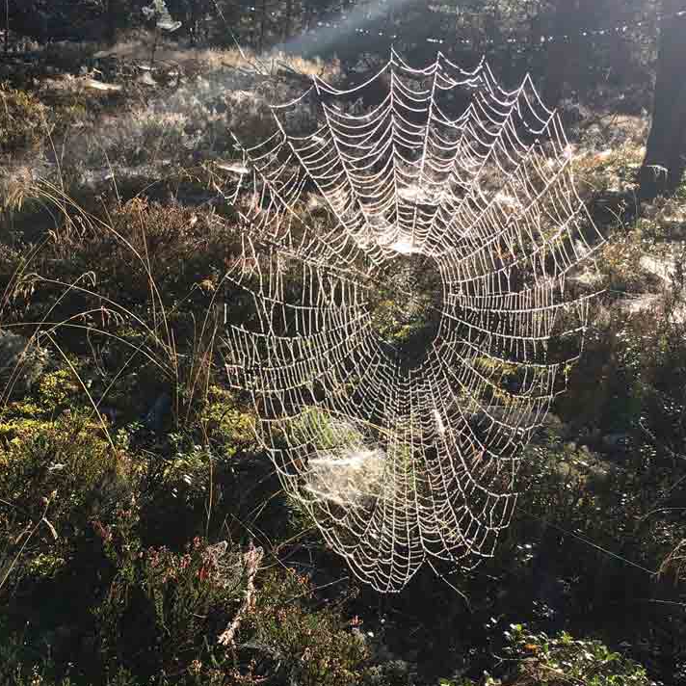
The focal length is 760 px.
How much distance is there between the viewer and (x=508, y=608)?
4023 millimetres

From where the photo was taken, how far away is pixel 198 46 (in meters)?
24.6

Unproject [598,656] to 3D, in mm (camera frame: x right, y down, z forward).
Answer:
(1189, 1455, 3621)

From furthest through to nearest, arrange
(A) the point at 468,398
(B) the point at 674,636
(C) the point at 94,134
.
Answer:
(C) the point at 94,134 > (A) the point at 468,398 > (B) the point at 674,636

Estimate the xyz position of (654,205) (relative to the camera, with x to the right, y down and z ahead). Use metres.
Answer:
(3.84, -1.70, 9.35)

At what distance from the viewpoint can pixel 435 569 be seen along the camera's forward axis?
411 centimetres

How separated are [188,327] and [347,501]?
244cm

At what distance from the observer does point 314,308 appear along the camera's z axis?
5.66 m

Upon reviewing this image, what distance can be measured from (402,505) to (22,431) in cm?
231

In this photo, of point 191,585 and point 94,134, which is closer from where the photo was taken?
point 191,585

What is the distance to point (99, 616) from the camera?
10.8 feet

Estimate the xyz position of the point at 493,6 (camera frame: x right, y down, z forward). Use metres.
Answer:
(5.61, -12.53, 27.85)

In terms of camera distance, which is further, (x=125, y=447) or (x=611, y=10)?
(x=611, y=10)

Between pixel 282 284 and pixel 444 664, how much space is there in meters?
3.56

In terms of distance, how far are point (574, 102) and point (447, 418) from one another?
17.9 m

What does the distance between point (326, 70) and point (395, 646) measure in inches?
706

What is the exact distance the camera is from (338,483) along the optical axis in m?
4.27

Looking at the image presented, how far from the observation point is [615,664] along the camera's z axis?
3615 millimetres

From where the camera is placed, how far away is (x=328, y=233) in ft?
19.3

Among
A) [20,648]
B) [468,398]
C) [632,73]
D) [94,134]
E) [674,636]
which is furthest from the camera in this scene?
[632,73]

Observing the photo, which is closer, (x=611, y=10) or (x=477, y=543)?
(x=477, y=543)

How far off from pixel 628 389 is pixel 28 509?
4.15 metres

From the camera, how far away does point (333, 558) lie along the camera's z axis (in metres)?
4.16
